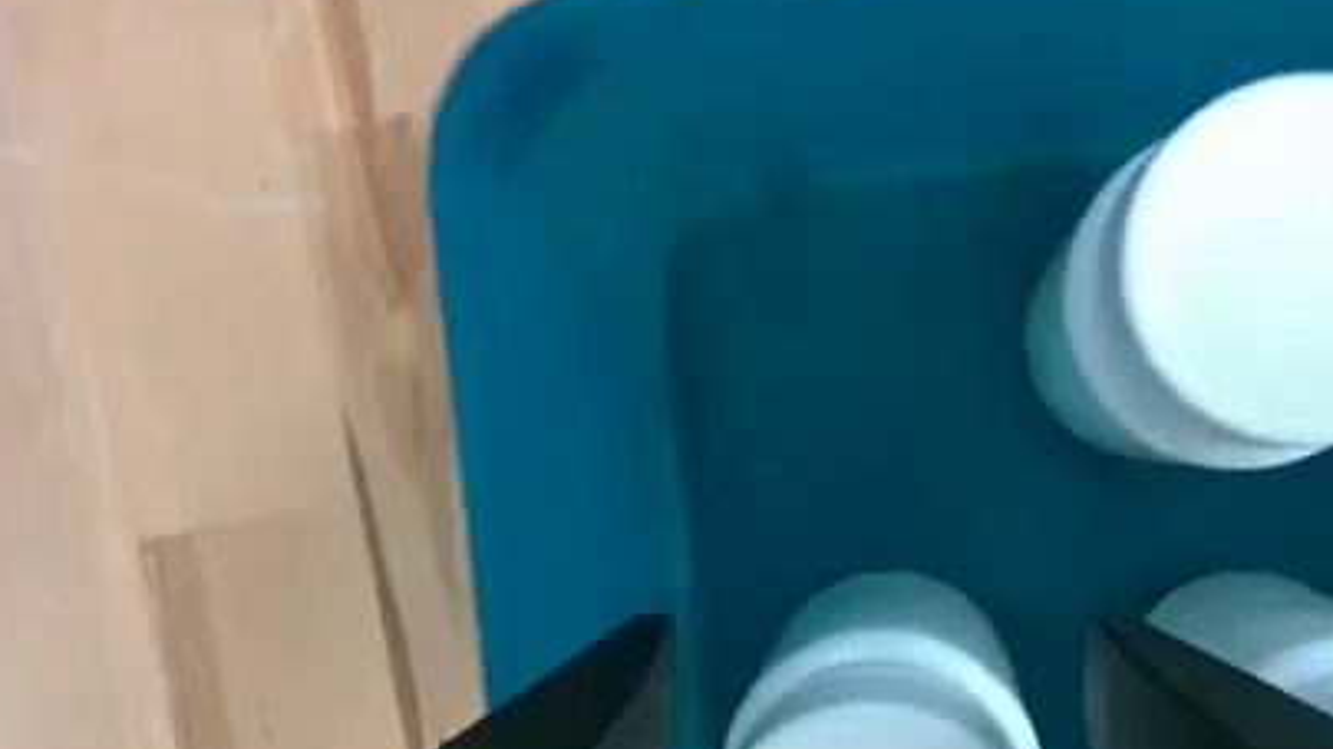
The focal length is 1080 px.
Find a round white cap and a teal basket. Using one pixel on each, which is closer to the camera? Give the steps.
Round white cap: at (1311, 229), depth ≈ 10.3 cm
Teal basket: at (777, 160), depth ≈ 17.6 cm
Comparison: 10.3 < 17.6
Closer to the camera: round white cap
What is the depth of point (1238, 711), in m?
0.080
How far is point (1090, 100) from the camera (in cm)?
16.3
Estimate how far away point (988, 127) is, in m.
0.172
